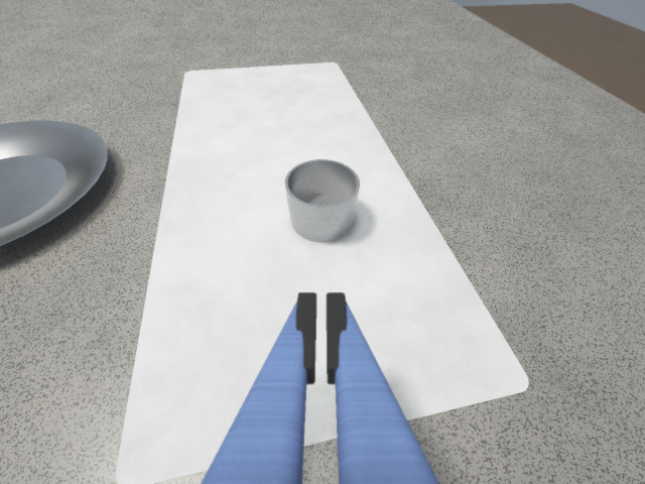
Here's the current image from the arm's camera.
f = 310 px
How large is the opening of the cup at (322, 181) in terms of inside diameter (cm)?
5 cm
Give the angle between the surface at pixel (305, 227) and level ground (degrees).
85 degrees
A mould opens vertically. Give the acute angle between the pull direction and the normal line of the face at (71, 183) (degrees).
22 degrees
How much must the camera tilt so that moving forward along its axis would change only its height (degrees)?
40 degrees
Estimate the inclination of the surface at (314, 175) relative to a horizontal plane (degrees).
87 degrees
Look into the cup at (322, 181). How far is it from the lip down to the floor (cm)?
3 cm
